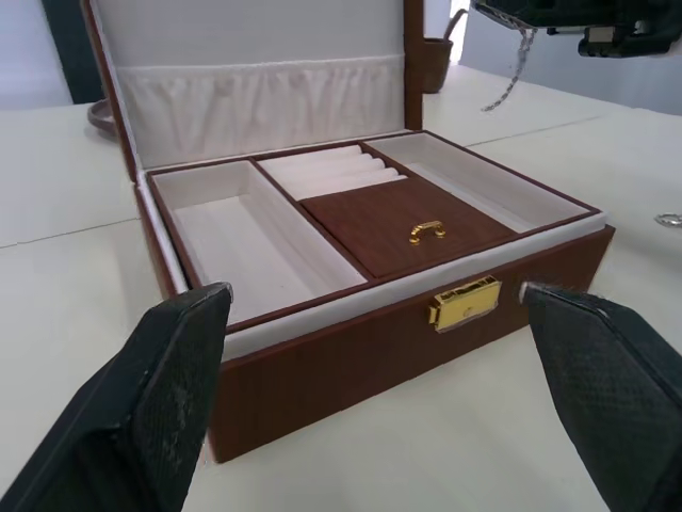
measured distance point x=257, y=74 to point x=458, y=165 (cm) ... 15.8
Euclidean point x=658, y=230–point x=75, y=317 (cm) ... 41.5
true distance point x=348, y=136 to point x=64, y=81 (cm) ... 56.7
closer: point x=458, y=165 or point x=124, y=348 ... point x=124, y=348
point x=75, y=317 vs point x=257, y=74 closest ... point x=75, y=317
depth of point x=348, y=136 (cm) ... 33.6
